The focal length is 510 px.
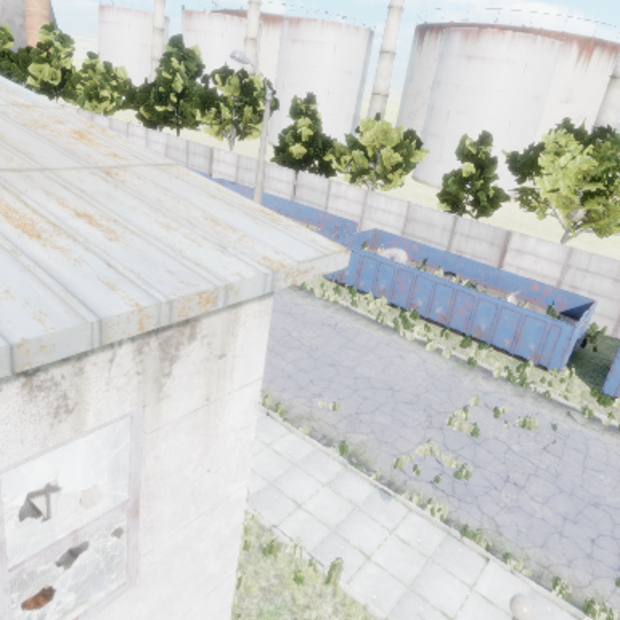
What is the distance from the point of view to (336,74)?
221ft

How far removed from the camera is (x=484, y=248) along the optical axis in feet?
93.3

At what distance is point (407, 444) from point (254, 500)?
5.17m

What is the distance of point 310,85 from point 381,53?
11859 mm

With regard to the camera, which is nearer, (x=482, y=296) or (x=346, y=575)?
(x=346, y=575)

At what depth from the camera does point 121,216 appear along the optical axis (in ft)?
14.6

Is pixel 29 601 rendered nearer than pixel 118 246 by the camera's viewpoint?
No

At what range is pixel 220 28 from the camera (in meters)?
76.8

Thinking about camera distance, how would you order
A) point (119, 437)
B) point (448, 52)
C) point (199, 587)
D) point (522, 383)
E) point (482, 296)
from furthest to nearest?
point (448, 52)
point (482, 296)
point (522, 383)
point (119, 437)
point (199, 587)

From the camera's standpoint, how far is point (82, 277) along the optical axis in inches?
134

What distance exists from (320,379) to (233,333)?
13682 mm

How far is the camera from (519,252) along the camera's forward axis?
2745cm

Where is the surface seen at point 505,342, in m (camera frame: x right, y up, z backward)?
(8.20, -1.30, -21.96)

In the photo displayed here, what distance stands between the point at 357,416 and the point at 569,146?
66.0 ft

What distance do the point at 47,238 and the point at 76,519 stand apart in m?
6.78

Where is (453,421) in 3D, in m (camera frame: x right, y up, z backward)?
(4.57, -3.49, -16.76)

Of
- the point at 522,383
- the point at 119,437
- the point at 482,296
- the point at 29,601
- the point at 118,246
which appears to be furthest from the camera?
the point at 482,296

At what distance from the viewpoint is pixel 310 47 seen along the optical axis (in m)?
66.1

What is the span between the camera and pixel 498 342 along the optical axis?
2215cm

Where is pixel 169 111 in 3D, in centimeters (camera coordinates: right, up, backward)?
(-1274, 1807, -4515)

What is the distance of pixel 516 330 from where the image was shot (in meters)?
21.5

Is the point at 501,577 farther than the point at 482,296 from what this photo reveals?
No

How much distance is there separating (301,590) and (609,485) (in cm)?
996
